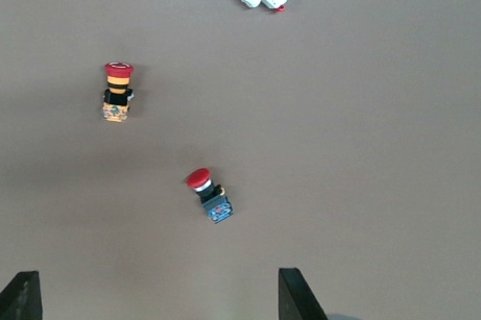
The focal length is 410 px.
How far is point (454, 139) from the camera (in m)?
0.598
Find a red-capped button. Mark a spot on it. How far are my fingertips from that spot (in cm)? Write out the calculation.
Where the fingertips would meet: pixel (159, 276), depth ≈ 16.4 cm
Red-capped button: pixel (200, 175), depth ≈ 58.6 cm
Forward = object depth − fingertip depth = 58.6 − 16.4 = 42.2 cm
Right of the fingertips ≈ 3.2 cm
Down from the fingertips ≈ 0.7 cm
Total distance = √(forward² + right² + down²) = √(42.2² + 3.2² + 0.7²) = 42.3 cm
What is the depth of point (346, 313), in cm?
67.6
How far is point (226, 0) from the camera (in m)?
0.541
